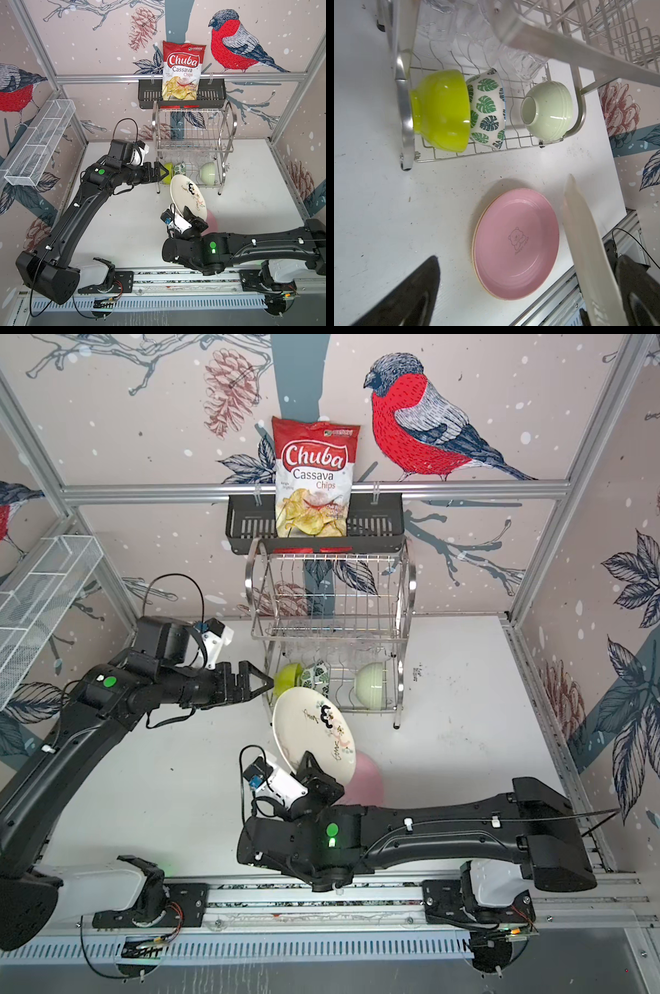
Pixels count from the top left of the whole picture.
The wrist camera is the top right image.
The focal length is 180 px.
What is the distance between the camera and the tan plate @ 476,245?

Approximately 35.5 centimeters.

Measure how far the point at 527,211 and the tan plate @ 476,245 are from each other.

Roughly 12.8 centimeters in a straight line.

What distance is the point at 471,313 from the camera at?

Close to 35.4 centimeters.

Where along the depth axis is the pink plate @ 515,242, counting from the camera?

I'd estimate 39.7 centimeters.

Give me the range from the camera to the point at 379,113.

I'd estimate 33.0 centimeters.

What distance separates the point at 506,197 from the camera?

The point at 506,197 sits about 38.1 centimeters away.

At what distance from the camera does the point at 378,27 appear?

Around 34.4 centimeters.

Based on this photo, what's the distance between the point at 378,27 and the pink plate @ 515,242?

Straight line: 44.8 centimeters.

